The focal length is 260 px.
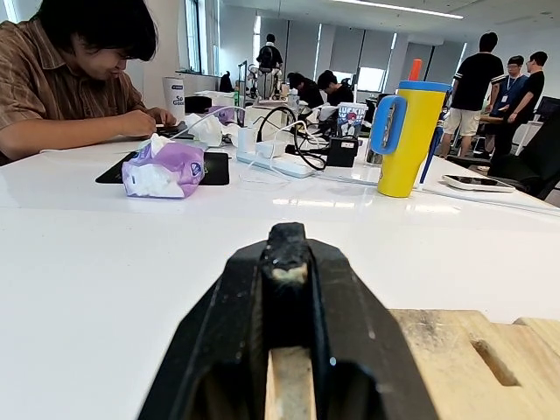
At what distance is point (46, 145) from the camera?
24.77 inches

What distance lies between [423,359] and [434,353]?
11 mm

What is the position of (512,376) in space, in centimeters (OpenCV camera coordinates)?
(14.6, 9.6, 16.8)

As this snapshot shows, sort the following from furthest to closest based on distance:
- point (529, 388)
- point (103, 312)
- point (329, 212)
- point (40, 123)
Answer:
point (40, 123) → point (329, 212) → point (103, 312) → point (529, 388)

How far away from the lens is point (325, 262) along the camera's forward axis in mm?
72

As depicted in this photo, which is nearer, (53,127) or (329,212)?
(329,212)

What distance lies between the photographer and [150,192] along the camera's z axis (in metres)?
0.443

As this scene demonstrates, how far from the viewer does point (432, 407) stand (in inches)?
1.73

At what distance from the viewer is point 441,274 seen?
304 millimetres

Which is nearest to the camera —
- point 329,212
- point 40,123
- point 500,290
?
point 500,290

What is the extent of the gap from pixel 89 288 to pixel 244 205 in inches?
9.67

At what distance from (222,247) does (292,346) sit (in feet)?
0.854

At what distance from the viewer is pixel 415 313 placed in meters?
0.208

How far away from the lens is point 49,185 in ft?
1.475

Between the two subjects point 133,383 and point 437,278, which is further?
point 437,278

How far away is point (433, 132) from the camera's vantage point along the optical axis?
0.495 metres

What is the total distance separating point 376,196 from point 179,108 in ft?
3.365

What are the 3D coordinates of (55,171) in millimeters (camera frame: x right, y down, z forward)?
(-446, -109, 515)

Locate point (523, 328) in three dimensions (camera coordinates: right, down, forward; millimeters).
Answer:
(185, 78, 203)

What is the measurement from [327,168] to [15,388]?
64.9cm

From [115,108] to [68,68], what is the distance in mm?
192

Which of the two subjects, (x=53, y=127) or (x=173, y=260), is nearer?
(x=173, y=260)

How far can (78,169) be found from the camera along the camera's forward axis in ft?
1.757
